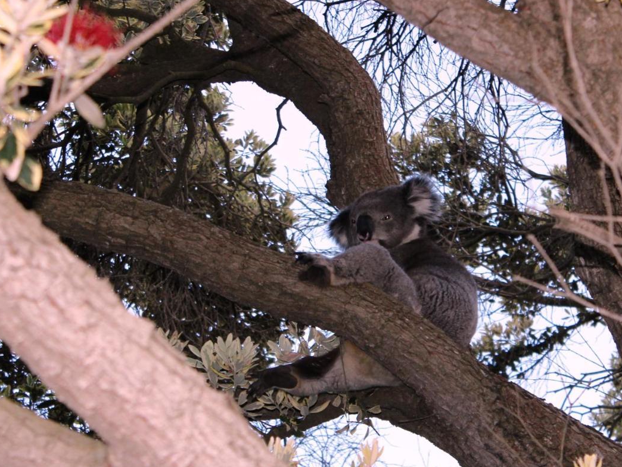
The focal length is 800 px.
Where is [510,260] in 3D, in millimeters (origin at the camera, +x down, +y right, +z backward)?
(187, 1393, -5570)

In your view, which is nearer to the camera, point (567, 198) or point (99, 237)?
point (99, 237)

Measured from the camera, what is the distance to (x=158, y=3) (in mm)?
5319

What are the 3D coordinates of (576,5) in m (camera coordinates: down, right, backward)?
(-0.63, 0.73, -2.20)

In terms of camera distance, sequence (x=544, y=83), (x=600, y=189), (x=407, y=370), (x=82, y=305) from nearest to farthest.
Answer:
(x=82, y=305) → (x=544, y=83) → (x=407, y=370) → (x=600, y=189)

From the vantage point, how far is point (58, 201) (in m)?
3.60

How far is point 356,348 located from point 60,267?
2.91m

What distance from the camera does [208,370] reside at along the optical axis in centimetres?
382

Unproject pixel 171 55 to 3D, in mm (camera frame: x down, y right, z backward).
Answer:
(-1201, -941, -5477)

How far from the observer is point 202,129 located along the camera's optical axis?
5.94 m

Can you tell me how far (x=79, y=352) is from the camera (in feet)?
4.68

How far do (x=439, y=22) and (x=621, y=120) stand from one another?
55 cm

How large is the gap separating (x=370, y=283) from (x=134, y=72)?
2.35 metres

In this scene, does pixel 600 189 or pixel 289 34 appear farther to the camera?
pixel 289 34

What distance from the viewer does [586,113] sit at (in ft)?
7.08

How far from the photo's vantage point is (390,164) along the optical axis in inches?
199

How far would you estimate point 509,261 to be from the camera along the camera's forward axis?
18.0 feet

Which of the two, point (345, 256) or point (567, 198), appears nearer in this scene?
point (345, 256)

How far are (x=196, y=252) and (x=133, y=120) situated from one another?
115 inches

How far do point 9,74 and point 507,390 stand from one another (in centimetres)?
236

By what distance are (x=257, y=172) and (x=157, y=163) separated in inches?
32.2

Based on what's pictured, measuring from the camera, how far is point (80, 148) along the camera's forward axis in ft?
18.2

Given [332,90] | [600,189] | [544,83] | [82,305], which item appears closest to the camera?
[82,305]
